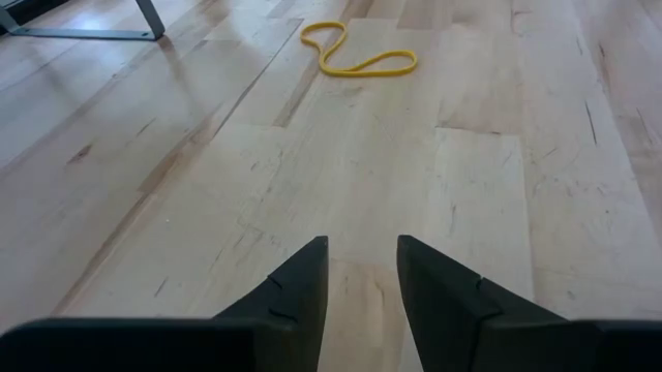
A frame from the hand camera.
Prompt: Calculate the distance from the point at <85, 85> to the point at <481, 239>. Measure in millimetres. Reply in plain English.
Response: Straight-line distance, the point at <85, 85> to the point at <481, 239>: 321mm.

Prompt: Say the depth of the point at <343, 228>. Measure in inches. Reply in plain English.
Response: The range from the camera to the point at <343, 228> is 5.8in.

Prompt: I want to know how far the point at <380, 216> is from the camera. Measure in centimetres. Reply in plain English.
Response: Along the camera's viewing axis, the point at <380, 216> is 14.9cm out.

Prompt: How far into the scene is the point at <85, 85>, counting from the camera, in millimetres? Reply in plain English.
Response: The point at <85, 85> lies at roughly 276mm from the camera.

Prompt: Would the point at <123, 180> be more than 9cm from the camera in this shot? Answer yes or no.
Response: Yes.

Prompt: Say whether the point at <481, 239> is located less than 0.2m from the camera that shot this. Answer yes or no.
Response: Yes.

